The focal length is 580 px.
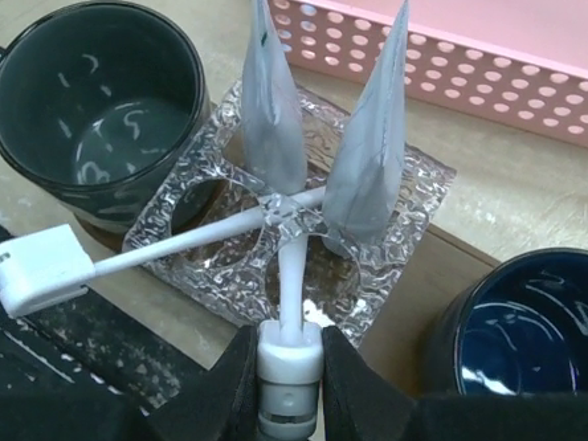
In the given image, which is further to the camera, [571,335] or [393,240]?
[571,335]

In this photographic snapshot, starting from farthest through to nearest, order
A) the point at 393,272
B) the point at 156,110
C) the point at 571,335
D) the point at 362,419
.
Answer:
the point at 156,110
the point at 571,335
the point at 393,272
the point at 362,419

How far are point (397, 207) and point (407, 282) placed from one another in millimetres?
88

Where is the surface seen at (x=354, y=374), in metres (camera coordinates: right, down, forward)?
(0.011, 0.028, 0.106)

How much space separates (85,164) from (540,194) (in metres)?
0.264

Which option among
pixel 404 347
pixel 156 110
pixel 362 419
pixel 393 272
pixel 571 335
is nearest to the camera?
pixel 362 419

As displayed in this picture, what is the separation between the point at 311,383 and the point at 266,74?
0.087 meters

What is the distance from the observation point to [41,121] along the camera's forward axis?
270 mm

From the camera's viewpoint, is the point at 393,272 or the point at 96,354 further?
the point at 96,354

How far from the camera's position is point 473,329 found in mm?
290

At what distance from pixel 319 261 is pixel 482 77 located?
153mm

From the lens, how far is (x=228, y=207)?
23.3 centimetres

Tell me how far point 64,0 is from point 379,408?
0.384 meters

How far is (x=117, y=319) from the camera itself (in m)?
0.331

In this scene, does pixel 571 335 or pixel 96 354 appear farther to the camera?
pixel 96 354

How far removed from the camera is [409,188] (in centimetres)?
22.7

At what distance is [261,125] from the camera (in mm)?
176

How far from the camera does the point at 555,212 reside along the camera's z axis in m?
0.340

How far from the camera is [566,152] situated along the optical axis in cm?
35.1

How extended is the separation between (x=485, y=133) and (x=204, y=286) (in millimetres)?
216

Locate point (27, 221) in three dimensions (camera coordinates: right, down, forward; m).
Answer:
(-0.158, 0.001, 0.342)

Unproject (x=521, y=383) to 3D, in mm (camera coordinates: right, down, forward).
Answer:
(113, 81, 287)

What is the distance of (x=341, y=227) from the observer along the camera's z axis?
0.678ft
